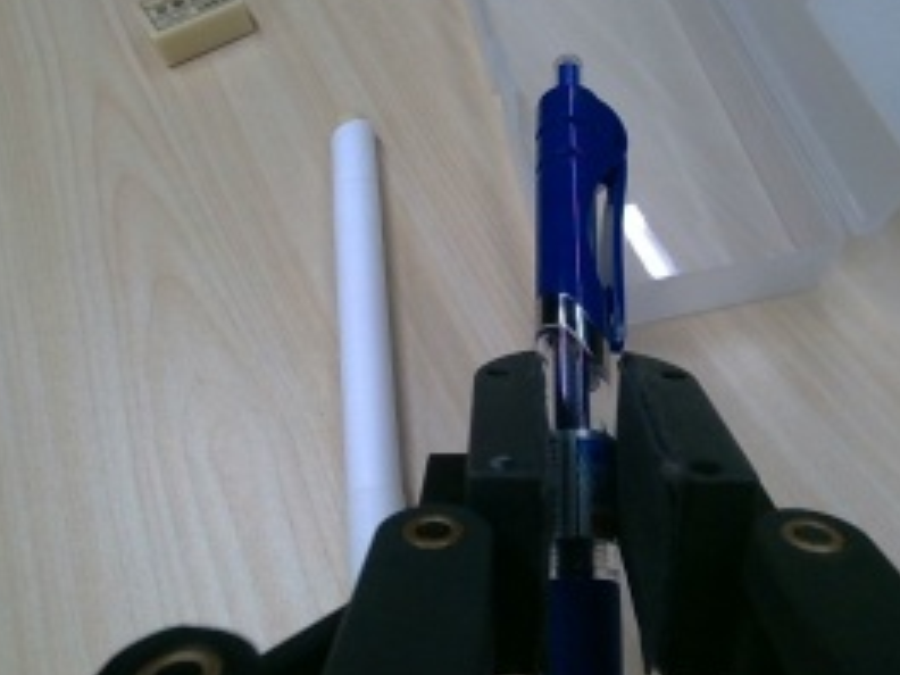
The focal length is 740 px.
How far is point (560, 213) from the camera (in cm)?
11.0
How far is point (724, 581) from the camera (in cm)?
7.2
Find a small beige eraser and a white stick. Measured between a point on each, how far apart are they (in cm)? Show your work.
Small beige eraser: pixel (196, 15), depth: about 24.1 cm
White stick: pixel (366, 363), depth: about 17.9 cm
Gap in the image plane: about 13.3 cm
Depth gap = 24.1 - 17.9 = 6.2 cm
Total distance = sqrt(gap in the image plane^2 + depth gap^2) = sqrt(13.3^2 + 6.2^2) = 14.7 cm
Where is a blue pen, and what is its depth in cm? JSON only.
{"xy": [581, 131], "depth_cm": 11.5}
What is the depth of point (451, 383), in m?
0.186
